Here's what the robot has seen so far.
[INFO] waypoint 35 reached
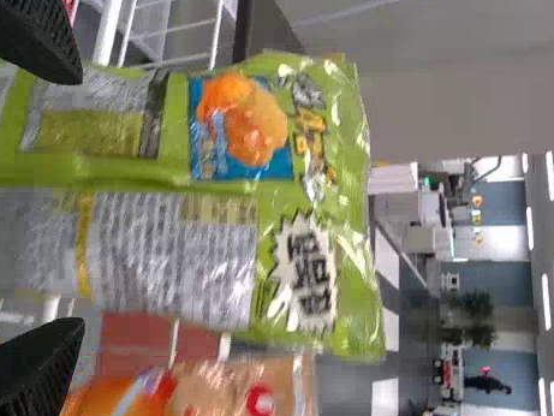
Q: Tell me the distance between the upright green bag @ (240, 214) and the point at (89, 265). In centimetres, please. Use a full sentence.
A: The vector from the upright green bag @ (240, 214) to the point at (89, 265) has a length of 6.8 cm.
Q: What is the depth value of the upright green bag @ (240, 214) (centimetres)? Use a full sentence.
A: The upright green bag @ (240, 214) appears at a camera distance of 21.3 cm.
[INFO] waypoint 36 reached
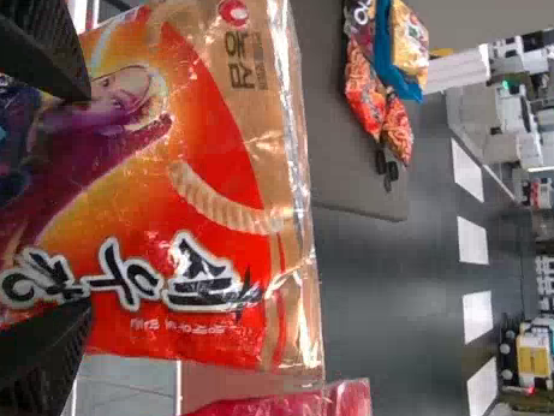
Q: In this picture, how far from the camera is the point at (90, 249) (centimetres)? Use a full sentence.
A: From the lens, the point at (90, 249) is about 15.5 cm away.
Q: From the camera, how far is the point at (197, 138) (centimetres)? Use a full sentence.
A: In camera coordinates, the point at (197, 138) has a depth of 15.7 cm.
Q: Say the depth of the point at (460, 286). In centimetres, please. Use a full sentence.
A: The point at (460, 286) has a depth from the camera of 508.2 cm.
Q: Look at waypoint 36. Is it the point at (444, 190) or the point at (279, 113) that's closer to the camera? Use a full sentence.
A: Between the point at (444, 190) and the point at (279, 113), the one closer to the camera is the point at (279, 113).
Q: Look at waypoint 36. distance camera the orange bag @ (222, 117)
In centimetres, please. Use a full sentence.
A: The image puts the orange bag @ (222, 117) at a depth of 15.9 cm.
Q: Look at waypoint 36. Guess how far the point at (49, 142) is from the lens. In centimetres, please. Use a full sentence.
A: The estimated depth of the point at (49, 142) from the camera is 16.6 cm.
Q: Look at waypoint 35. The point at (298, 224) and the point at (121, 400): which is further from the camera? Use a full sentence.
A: Out of the point at (298, 224) and the point at (121, 400), the one further from the camera is the point at (298, 224).
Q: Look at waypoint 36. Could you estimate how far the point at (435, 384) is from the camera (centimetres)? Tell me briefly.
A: The point at (435, 384) sits 415.9 cm from the camera.
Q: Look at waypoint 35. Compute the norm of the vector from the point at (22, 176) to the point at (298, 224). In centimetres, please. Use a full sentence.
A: The actual distance between the point at (22, 176) and the point at (298, 224) is close to 12.6 cm.
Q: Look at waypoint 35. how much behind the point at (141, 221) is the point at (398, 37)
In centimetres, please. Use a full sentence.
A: The additional distance from the camera to the point at (398, 37), beyond the point at (141, 221), is 125.4 cm.
